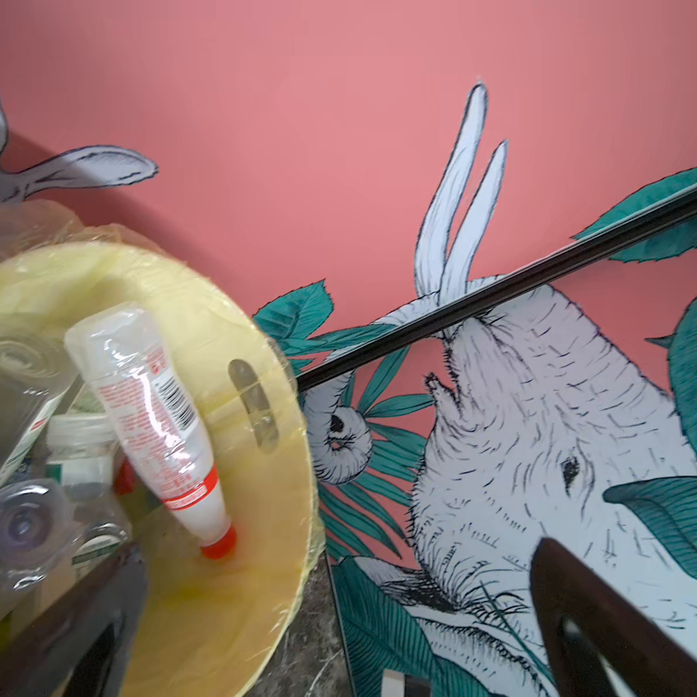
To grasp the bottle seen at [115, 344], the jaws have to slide left.
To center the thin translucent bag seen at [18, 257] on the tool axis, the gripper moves 159 millimetres to the left and 33 millimetres up.
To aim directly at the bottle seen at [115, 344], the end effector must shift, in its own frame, down.
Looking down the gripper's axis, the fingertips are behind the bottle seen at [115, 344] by 157 millimetres.
